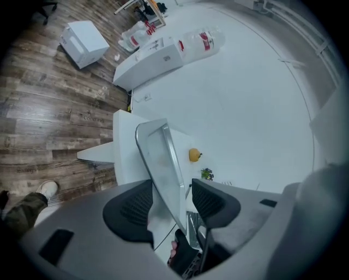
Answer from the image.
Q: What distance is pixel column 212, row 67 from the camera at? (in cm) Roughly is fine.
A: 61 cm.
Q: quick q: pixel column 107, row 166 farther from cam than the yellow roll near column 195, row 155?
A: Yes
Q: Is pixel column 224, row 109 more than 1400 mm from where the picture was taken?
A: No
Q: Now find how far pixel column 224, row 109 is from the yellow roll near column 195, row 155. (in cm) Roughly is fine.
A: Roughly 43 cm.
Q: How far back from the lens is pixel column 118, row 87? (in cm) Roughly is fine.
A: Depth: 85 cm.
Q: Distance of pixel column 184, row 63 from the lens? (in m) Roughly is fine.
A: Looks like 0.68 m.
